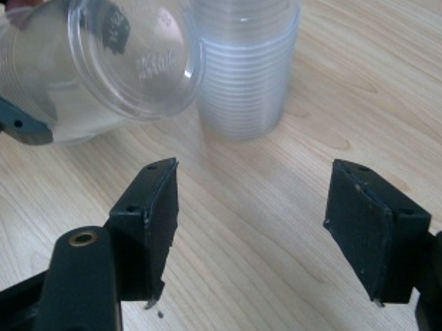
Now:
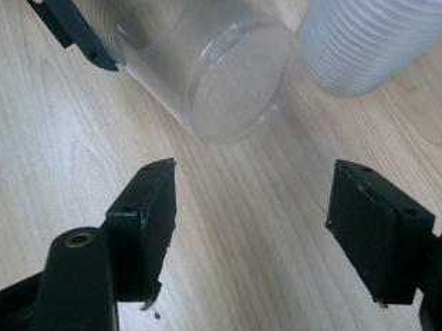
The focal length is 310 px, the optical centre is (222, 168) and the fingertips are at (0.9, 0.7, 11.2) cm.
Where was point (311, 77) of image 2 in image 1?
[221, 134]
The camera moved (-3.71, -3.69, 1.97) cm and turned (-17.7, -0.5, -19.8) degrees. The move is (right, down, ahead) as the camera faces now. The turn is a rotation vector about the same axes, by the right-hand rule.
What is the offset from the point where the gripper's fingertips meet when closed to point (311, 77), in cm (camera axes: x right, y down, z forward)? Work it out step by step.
Same point in image 1: (221, 134)
Lens distortion: small
With the camera's turn undone = (221, 134) rotated by (17.7, 0.5, 19.8) degrees = (254, 35)
Disparity in x = 254 − 311 = -57 px
Pixels from centre = 254 − 222 = 32 px
Depth = (focal length × move right − pixels from centre × move ahead) / disparity = (310 × (-3.71) − 32 × 1.97) / (-57) = (-1150.1 − 63.04) / (-57) = -1213.14 / (-57) = 21.3 cm
Right of the camera = (x − centre x) × depth / focal length = (311 − 222) × 21.3 / 310 = 6.1 cm
Down from the camera = (y − centre y) × depth / focal length = (77 − 168) × 21.3 / 310 = -6.3 cm
From the fingertips = (right, down, depth) − fingertips = (6.1, -6.3, 21.3) − (0.9, 0.7, 11.2) = (5.2, -7.0, 10.1) cm
If I closed now, would that point be between the fingertips? no
